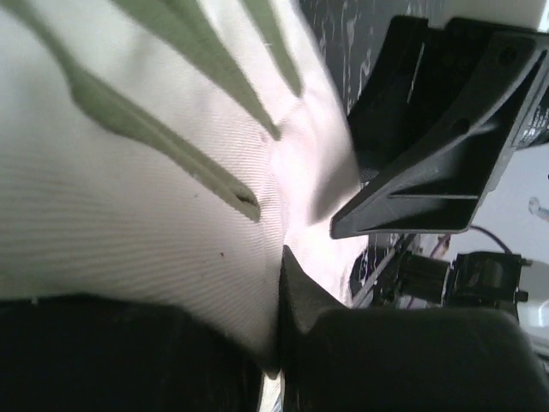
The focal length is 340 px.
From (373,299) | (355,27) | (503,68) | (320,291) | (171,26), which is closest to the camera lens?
(320,291)

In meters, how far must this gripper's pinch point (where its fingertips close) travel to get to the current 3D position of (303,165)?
0.050

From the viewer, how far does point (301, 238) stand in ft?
0.589

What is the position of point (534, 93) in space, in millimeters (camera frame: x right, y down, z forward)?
(119, -52, 148)

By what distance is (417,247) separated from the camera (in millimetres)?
548

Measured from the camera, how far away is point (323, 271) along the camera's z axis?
0.202m

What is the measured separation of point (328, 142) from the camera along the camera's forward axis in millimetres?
183

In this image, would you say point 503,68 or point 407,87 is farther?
point 407,87

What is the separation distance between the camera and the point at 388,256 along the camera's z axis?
1.454 feet

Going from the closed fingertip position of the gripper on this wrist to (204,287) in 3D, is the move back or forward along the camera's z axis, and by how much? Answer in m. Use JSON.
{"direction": "back", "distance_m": 0.080}

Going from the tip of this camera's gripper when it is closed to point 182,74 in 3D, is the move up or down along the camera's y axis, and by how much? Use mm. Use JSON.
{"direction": "up", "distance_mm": 66}

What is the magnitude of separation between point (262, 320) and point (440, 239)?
697 mm

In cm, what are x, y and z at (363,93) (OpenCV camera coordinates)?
(5.9, -7.1, 20.8)

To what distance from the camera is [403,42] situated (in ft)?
0.626

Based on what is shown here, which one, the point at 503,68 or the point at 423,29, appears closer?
the point at 503,68

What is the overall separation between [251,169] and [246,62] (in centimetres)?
4.6

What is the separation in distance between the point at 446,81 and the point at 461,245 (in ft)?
2.083

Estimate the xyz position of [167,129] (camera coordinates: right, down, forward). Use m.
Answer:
(-0.033, -0.026, 0.109)

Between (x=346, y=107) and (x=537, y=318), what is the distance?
0.332m

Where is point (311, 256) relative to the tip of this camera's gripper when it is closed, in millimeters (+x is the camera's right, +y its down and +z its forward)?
(26, 8, 42)

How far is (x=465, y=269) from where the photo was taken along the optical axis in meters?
0.432

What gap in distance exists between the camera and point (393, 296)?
0.456 meters

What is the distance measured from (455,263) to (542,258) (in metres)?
0.321

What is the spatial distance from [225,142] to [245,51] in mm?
44

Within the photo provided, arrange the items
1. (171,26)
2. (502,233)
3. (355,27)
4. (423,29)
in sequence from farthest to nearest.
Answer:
1. (502,233)
2. (355,27)
3. (423,29)
4. (171,26)

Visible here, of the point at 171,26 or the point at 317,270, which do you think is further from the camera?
the point at 317,270

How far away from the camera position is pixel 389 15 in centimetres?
31.7
